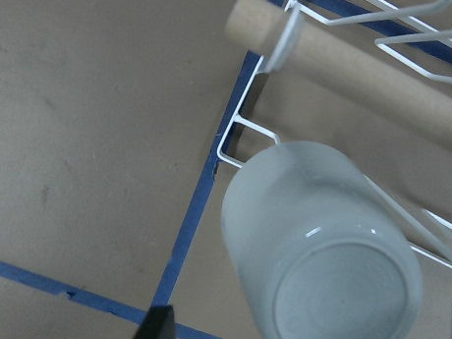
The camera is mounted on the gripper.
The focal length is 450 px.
Operator: I need to line up with the wooden dowel located at (403, 99). How far sideways?
A) 2.1 centimetres to the left B) 2.1 centimetres to the right
Robot: B
Operator: What's the hand-relative offset to the pale grey-white IKEA cup located at (320, 287)?
Robot: 0.2 centimetres to the right, 1.7 centimetres up and 1.6 centimetres back
Operator: Give the up/down error between the gripper's forward axis and the wooden dowel located at (403, 99), measured in the wrist camera view.
A) 7.5 centimetres up B) 7.5 centimetres down
Robot: A
